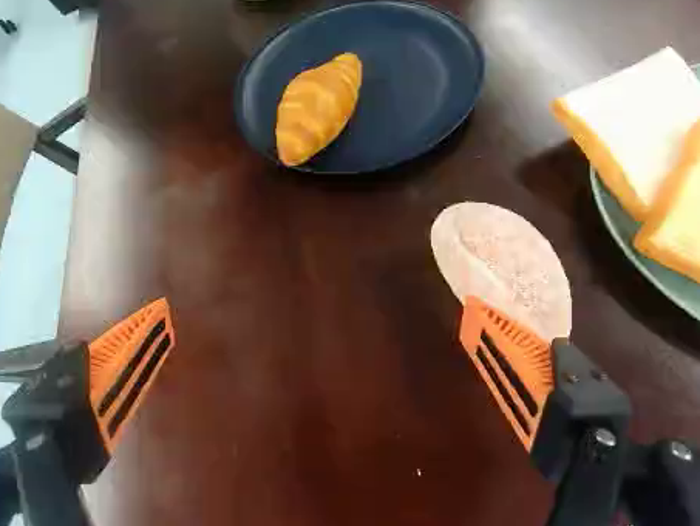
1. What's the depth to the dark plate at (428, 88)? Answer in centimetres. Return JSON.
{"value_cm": 36.8}
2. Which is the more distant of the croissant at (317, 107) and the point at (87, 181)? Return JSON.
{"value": "point at (87, 181)"}
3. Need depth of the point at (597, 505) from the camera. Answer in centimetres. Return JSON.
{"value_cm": 9.7}
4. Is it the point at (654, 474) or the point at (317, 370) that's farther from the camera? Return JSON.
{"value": "point at (317, 370)"}
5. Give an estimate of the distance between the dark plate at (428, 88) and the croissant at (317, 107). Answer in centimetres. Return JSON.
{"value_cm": 12.5}
